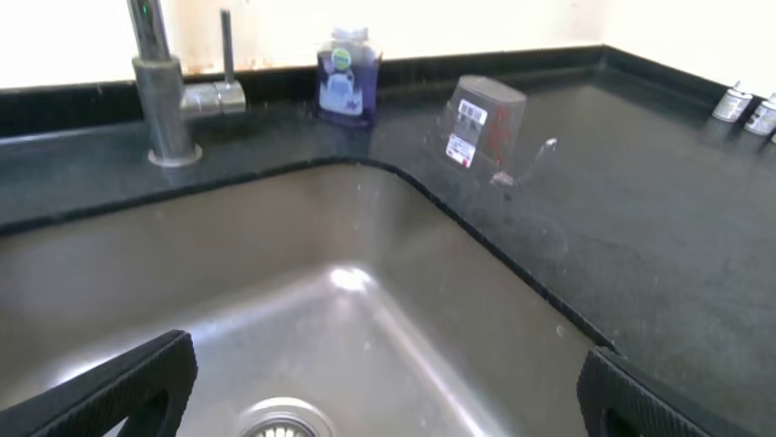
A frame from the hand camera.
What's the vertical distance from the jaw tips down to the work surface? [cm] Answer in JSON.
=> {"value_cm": 13.8}
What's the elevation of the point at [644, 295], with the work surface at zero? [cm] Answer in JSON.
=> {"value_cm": 0.0}
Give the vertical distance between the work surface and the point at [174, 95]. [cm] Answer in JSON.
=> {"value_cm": 6.7}
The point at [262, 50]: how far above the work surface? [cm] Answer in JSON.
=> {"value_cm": 6.2}
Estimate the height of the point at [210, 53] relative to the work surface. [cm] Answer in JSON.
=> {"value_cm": 6.2}
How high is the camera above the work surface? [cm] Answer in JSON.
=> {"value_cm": 22.6}
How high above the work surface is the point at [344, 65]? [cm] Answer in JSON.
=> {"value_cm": 6.5}
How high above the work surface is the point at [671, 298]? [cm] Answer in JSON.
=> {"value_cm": 0.0}
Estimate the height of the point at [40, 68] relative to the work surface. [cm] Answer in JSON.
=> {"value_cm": 6.0}
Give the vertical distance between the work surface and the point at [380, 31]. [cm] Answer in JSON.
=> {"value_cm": 7.8}
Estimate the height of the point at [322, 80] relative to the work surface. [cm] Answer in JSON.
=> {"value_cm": 4.0}
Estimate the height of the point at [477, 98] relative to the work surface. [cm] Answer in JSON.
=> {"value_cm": 7.2}
